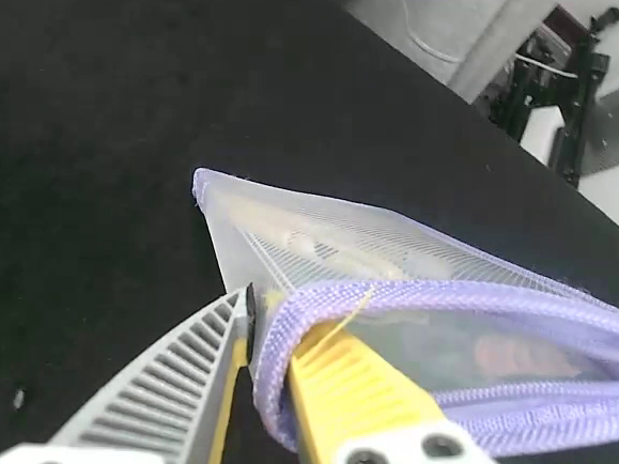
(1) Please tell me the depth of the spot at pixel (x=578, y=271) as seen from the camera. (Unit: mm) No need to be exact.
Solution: 387 mm
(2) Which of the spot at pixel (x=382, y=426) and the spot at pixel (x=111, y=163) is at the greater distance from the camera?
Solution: the spot at pixel (x=111, y=163)
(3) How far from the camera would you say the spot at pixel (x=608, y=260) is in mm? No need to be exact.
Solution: 402 mm
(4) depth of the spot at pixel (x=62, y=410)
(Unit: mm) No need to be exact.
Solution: 244 mm
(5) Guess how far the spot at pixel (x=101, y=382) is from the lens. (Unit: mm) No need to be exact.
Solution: 253 mm
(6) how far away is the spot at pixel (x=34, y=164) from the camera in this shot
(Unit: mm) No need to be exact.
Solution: 264 mm
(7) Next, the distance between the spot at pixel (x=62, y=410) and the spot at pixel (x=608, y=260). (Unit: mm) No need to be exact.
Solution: 405 mm
